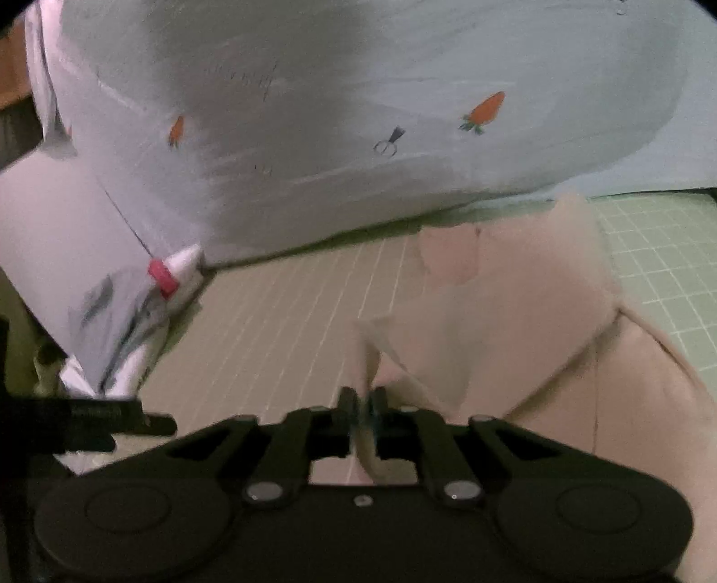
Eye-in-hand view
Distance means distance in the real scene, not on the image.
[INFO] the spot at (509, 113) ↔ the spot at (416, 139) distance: 5 inches
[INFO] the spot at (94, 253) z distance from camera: 20 inches
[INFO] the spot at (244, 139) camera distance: 15 inches
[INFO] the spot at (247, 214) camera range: 19 inches
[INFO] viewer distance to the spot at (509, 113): 14 inches
